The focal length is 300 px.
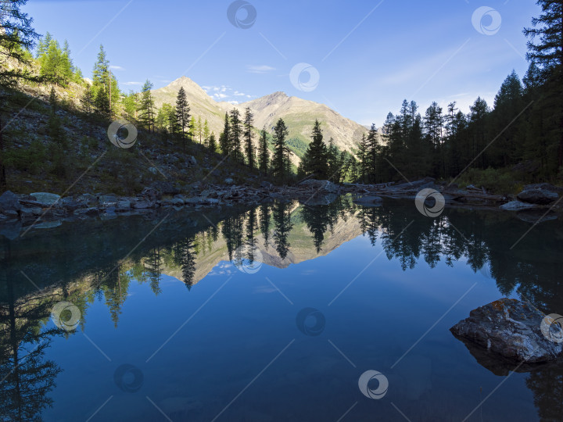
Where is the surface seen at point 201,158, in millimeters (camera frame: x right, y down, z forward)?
(-16896, -11250, 63955)

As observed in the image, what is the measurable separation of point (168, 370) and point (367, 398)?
280 cm

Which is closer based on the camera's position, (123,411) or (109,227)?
(123,411)

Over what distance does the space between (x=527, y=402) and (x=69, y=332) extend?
7379 millimetres

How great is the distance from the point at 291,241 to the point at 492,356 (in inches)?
389

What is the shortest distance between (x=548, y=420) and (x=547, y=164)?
38.2 metres

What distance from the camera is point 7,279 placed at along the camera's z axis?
9258mm

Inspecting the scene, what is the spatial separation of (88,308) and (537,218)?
77.7ft

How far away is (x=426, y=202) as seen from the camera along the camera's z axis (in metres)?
33.0

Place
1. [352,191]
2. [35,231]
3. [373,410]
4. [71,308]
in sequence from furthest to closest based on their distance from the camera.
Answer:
1. [352,191]
2. [35,231]
3. [71,308]
4. [373,410]

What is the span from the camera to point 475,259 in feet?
32.7

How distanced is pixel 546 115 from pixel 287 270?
38961mm

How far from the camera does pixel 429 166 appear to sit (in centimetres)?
5988

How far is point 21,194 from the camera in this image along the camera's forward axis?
27.3m

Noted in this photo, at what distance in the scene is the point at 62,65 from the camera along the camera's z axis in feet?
234

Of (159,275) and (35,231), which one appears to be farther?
(35,231)

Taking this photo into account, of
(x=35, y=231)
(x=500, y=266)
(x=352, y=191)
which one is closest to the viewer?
(x=500, y=266)

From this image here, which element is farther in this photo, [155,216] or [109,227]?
[155,216]

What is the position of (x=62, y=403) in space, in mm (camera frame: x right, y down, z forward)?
(-2740, 2416, 3839)

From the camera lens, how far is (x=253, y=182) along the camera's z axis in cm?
6362

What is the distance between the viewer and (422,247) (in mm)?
12016

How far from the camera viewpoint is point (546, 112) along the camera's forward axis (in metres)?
30.6

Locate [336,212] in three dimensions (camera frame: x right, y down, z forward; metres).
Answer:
(5.03, 0.10, 26.64)
